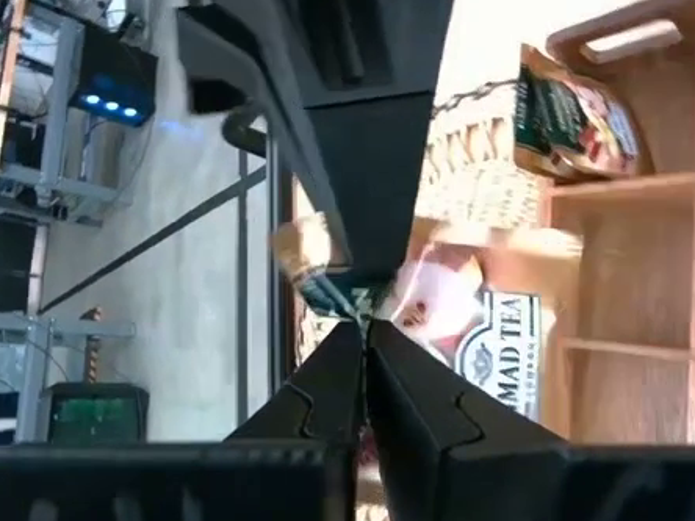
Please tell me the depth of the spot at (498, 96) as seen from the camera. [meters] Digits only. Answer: 0.36
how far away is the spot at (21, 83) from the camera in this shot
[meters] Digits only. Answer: 2.97
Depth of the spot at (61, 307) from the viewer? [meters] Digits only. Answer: 3.94
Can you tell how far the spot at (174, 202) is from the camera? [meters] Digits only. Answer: 2.77
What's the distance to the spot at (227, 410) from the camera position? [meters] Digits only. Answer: 2.07
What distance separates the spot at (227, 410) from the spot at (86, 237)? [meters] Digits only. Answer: 2.44
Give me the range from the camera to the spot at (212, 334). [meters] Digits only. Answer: 2.25
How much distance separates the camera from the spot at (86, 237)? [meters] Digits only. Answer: 3.79
